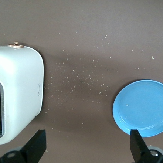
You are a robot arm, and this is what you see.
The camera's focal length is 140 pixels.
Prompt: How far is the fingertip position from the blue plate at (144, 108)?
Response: 342 mm

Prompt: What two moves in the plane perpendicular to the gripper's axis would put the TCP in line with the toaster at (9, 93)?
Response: 174 mm to the left, 18 mm up

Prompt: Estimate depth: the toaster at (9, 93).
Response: 297 mm

